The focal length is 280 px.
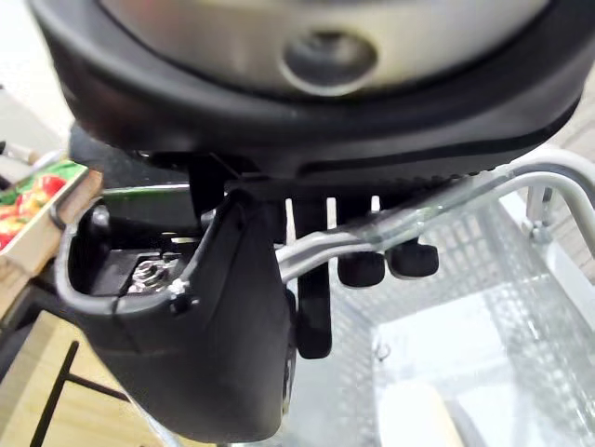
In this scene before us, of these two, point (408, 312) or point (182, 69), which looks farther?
point (408, 312)

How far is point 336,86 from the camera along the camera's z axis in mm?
45

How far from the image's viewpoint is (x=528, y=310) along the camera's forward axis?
288 millimetres

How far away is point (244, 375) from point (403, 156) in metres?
0.06

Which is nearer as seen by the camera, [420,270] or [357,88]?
[357,88]

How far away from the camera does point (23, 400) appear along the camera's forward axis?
0.40m

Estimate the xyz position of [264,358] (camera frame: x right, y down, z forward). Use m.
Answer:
(-0.009, 0.031, 0.068)

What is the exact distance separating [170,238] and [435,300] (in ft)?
1.23

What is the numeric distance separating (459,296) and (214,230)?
374 mm

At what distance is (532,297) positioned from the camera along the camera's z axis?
0.26 meters

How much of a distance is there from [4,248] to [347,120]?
0.71 m

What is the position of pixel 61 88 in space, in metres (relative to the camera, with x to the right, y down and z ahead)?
(-0.042, -0.024, 0.048)

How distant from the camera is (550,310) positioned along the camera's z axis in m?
0.22

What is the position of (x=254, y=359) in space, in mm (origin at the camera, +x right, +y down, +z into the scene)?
(-11, 30, 63)

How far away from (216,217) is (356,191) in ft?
0.15

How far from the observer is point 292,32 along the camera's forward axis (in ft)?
0.13

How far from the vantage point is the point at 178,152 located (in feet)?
0.18

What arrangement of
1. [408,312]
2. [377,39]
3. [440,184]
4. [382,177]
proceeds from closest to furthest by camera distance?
[377,39], [382,177], [440,184], [408,312]

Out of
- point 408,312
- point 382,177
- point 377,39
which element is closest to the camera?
point 377,39

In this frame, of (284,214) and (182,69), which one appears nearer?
(182,69)

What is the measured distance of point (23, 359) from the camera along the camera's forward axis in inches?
17.01

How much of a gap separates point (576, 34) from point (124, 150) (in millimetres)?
78

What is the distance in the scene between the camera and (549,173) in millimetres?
98
